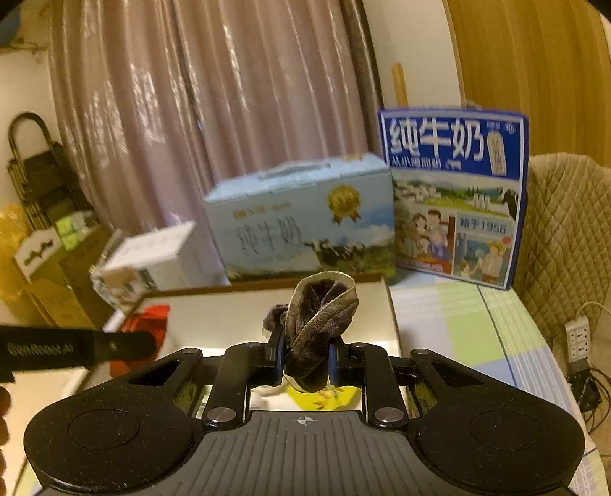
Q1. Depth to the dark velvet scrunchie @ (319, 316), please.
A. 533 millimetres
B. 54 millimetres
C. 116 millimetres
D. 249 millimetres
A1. C

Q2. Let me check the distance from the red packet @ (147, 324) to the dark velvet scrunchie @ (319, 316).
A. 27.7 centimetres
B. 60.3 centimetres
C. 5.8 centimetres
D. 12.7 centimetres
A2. D

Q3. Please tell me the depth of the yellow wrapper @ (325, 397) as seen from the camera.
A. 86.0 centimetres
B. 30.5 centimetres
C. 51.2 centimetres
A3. B

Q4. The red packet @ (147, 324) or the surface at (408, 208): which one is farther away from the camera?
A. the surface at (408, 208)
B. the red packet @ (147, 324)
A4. A

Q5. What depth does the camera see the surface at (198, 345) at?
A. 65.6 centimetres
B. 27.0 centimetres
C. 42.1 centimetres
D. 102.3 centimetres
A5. C

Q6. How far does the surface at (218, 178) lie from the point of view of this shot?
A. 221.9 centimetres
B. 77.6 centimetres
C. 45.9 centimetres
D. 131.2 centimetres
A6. D

